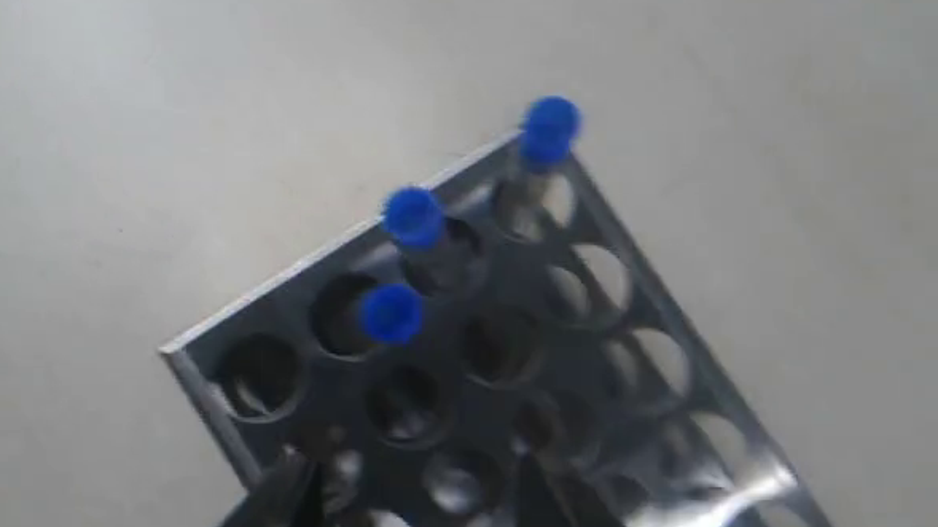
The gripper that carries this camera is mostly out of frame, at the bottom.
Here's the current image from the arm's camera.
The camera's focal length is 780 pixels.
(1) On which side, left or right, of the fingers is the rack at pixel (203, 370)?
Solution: Looks like left.
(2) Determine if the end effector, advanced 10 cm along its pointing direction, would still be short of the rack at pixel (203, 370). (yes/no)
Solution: no
